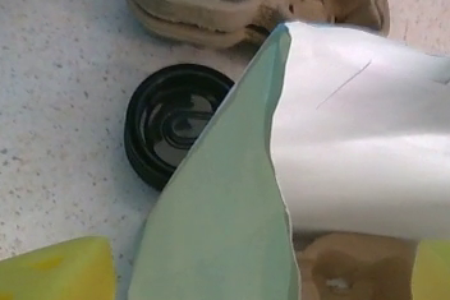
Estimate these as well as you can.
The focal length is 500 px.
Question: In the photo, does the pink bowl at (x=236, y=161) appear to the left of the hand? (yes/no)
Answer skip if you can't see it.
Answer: skip

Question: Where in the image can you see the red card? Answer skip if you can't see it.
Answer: skip

